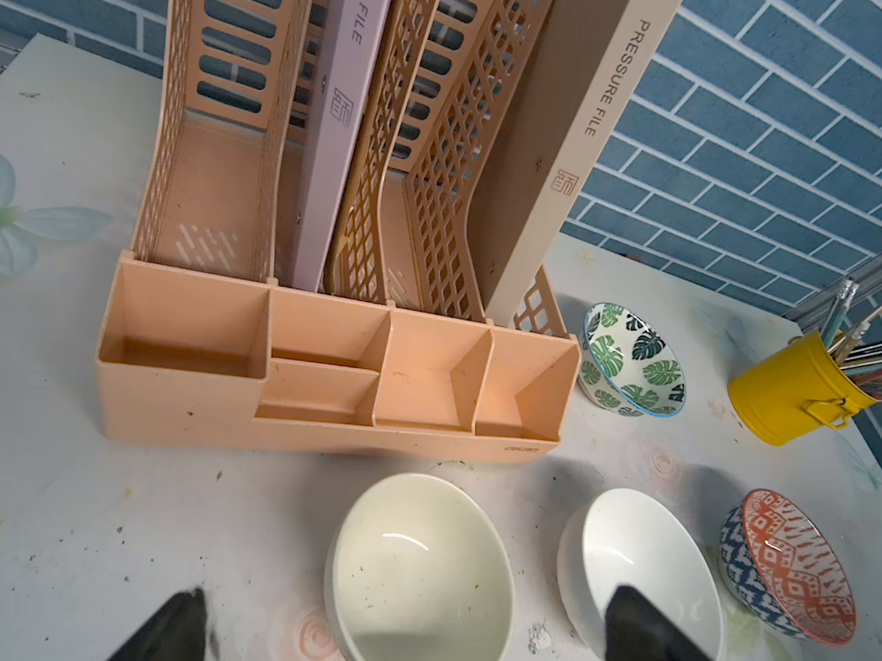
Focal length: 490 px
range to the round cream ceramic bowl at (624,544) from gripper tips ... 34.6 centimeters
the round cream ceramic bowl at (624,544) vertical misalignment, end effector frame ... Down by 23.1 centimeters
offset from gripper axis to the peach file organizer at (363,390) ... Left by 3.1 centimeters / down by 11.4 centimeters
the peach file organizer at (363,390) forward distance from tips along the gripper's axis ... 22.0 centimeters
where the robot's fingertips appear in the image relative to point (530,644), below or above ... Above
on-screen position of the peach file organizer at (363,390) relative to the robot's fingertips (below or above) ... Above
